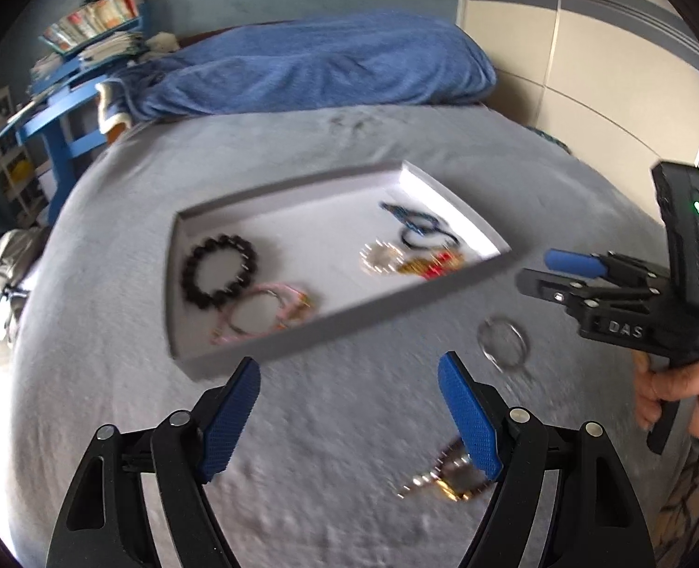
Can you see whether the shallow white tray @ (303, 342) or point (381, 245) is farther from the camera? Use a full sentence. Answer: Depth comparison of the shallow white tray @ (303, 342) and point (381, 245): the farther is point (381, 245).
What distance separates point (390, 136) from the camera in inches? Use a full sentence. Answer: Point (390, 136) appears at a camera distance of 20.7 inches.
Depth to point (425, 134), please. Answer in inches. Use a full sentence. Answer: Looking through the camera, point (425, 134) is about 22.1 inches away.
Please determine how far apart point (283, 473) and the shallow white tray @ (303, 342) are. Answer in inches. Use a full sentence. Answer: The distance of point (283, 473) from the shallow white tray @ (303, 342) is about 3.6 inches.
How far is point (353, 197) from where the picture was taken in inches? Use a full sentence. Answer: Point (353, 197) is at a depth of 13.4 inches.
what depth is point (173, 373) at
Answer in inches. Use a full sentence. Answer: The distance from the camera to point (173, 373) is 7.2 inches.
